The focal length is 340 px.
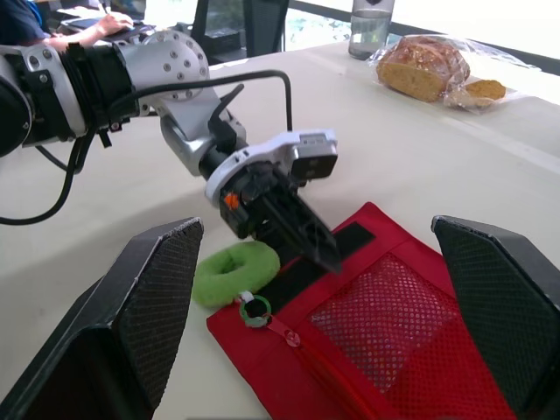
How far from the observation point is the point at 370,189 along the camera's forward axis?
364mm

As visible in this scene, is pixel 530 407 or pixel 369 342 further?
pixel 369 342

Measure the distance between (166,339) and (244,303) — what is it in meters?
0.19

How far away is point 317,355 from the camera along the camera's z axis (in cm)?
22.7

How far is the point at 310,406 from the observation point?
0.669 ft

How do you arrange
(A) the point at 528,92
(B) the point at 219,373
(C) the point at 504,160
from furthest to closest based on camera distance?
(A) the point at 528,92, (C) the point at 504,160, (B) the point at 219,373

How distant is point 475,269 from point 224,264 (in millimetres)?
224

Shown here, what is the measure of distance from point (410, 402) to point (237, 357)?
111mm

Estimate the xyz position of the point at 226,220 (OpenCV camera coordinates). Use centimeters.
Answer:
(-4.4, 0.8, 27.9)

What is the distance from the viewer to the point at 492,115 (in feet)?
1.67

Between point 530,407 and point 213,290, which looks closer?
point 530,407

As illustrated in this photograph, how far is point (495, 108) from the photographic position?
1.726 feet

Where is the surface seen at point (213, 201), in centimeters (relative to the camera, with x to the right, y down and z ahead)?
(-5.4, -0.6, 27.1)

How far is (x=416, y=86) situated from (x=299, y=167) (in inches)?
14.41

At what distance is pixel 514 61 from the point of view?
62.4 cm

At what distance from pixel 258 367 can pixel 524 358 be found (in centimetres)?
18.5

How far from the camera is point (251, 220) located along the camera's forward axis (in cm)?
26.8

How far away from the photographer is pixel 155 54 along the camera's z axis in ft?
0.89

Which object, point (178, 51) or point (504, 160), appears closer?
point (178, 51)

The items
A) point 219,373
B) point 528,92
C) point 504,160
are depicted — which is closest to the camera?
point 219,373

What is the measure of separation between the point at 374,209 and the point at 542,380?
0.28 meters

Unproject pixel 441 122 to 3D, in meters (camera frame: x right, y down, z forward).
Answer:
(0.232, -0.126, 0.493)

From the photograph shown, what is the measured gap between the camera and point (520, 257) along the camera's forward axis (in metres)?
0.07
